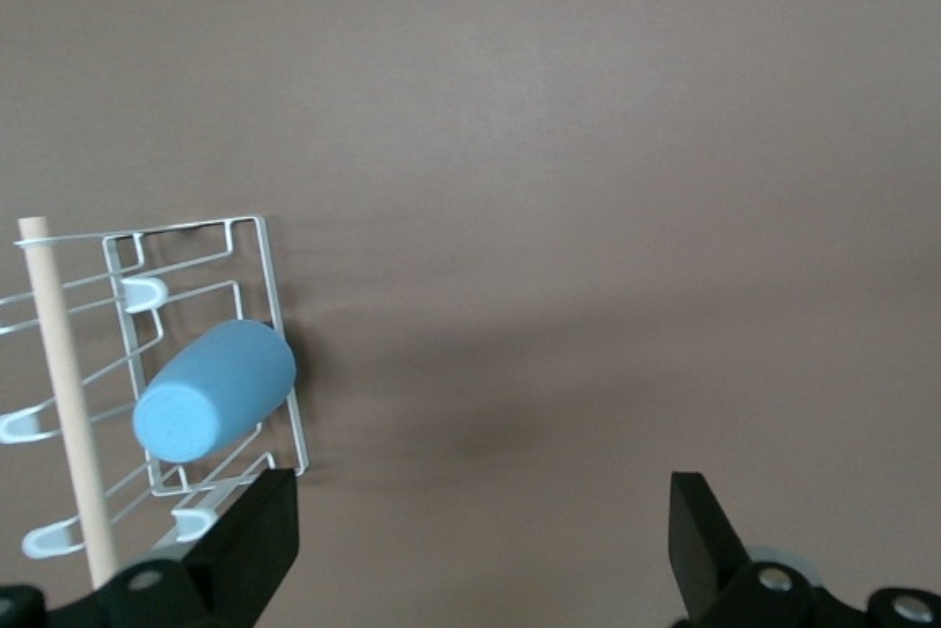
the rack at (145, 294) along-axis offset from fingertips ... 220 millimetres.
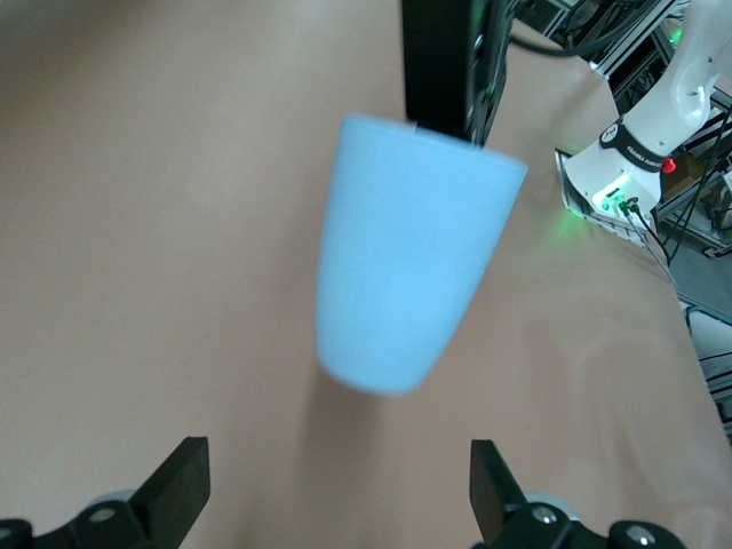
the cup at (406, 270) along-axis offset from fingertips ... 22 millimetres.
